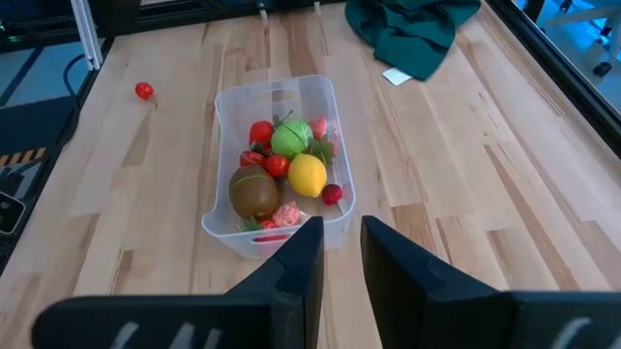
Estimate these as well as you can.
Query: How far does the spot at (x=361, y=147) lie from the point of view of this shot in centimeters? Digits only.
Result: 41.7
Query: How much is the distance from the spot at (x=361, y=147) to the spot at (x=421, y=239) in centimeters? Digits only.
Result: 14.3
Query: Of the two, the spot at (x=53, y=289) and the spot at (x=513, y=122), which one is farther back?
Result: spot at (x=513, y=122)
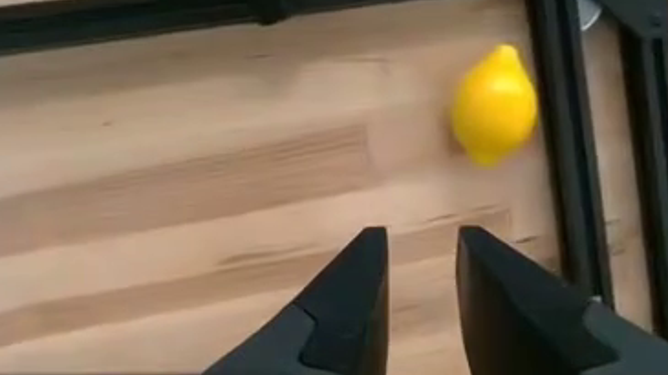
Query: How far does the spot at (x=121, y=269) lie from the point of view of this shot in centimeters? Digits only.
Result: 32.0
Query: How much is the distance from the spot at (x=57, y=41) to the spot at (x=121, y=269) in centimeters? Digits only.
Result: 12.0
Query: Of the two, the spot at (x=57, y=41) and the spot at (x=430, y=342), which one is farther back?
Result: spot at (x=430, y=342)
